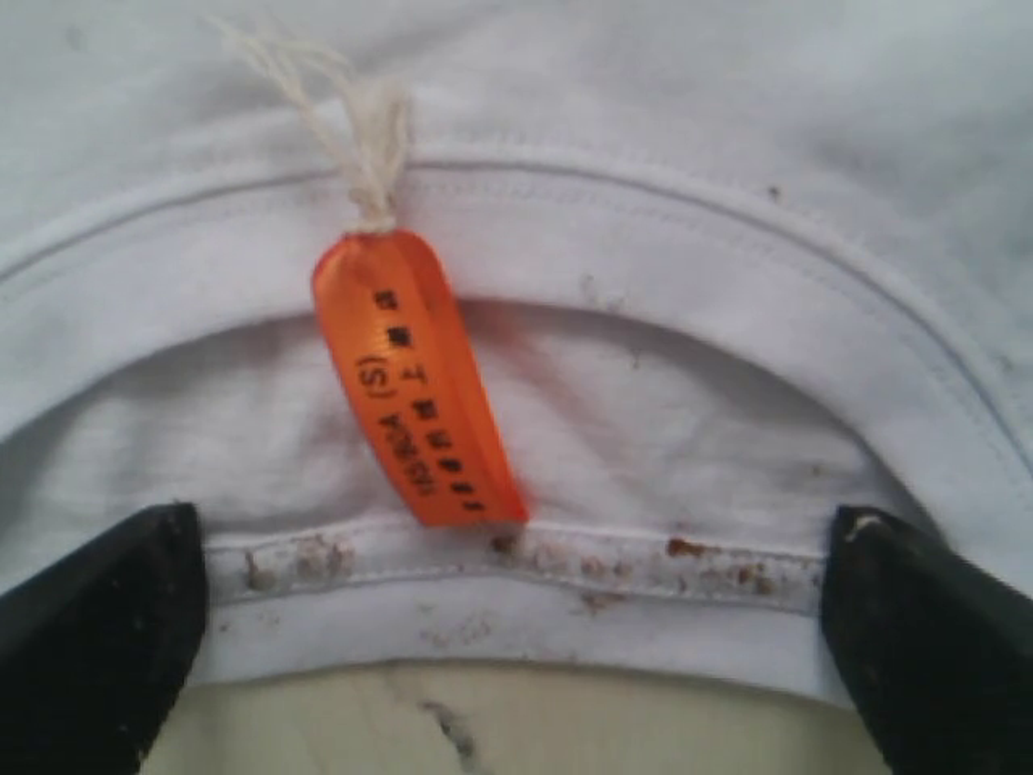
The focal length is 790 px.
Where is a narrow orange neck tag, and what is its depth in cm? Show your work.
Pixel: (384, 302)
Endpoints: (352, 406), (475, 365)
Span in the image = √((475 − 352)² + (406 − 365)²) = 130 px
Physical span ≈ 1.6 cm
Distance from the camera = focal length × physical span ÷ span in the image = 790 × 1.6 ÷ 130 = 9.7 cm
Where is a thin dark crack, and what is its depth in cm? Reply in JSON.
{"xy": [449, 722], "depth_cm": 13.0}
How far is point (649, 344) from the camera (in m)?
0.11
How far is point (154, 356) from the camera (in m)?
0.11
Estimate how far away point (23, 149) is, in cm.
9.8
